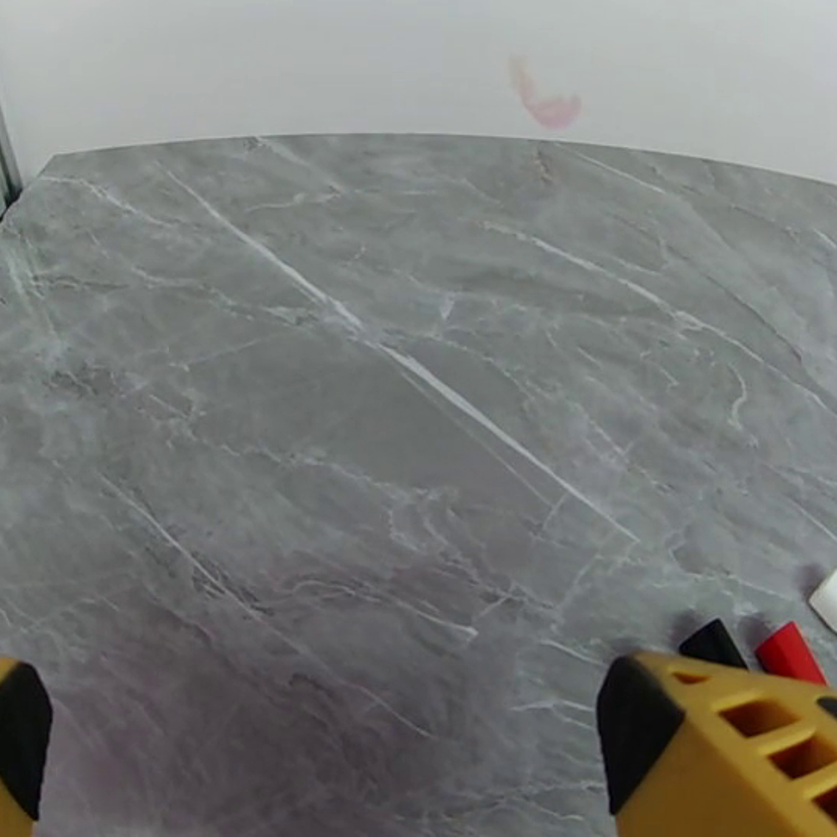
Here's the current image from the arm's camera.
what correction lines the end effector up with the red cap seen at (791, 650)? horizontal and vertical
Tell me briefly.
Correction is 145 mm right and 60 mm down.
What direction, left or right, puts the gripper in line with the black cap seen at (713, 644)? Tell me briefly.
For the black cap seen at (713, 644), it's right.
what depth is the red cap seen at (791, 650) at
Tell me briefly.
150 mm.
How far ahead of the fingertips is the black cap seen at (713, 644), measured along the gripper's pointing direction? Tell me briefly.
Still 46 mm.
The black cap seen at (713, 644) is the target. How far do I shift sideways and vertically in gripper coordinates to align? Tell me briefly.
You'd move 115 mm right and 59 mm down.
